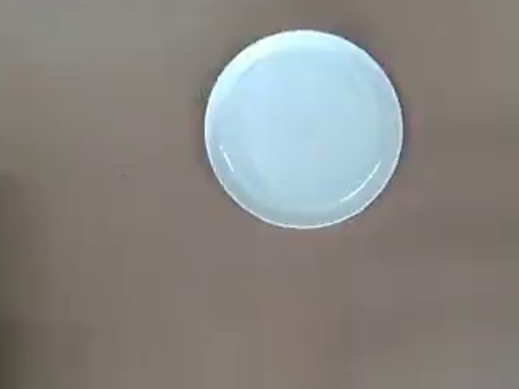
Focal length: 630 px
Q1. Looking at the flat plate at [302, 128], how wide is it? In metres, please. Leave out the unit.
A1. 0.186

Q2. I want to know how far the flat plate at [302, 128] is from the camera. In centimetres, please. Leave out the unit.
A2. 59.2

